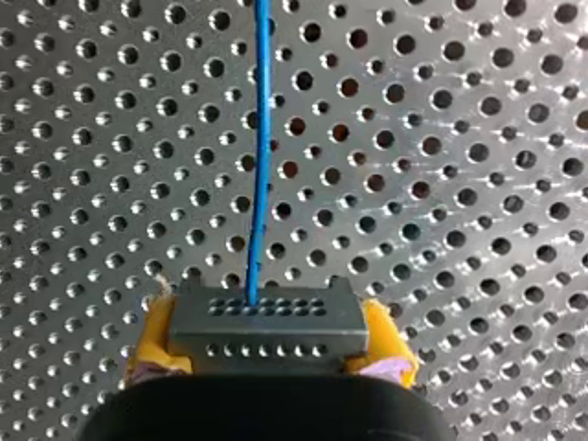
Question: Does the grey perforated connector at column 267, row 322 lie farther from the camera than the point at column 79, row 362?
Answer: nope

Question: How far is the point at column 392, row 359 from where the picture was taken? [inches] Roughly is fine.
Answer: 5 inches

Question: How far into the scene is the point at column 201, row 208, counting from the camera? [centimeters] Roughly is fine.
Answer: 27 centimeters

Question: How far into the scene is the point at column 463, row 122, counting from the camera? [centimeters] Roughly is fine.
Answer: 25 centimeters

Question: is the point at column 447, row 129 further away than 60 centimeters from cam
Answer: nope

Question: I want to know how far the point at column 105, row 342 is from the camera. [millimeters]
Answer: 289 millimeters

